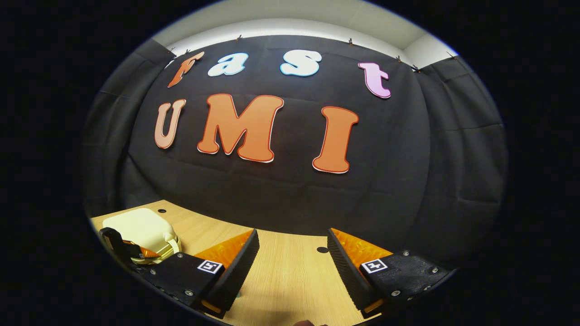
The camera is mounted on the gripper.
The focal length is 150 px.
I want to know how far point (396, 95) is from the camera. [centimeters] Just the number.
53.9

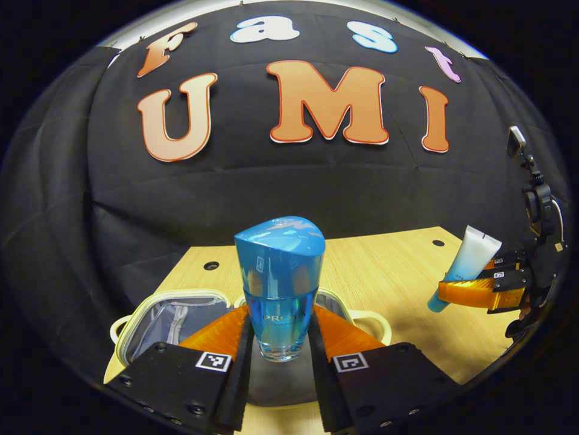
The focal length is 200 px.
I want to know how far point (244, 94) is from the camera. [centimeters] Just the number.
44.7

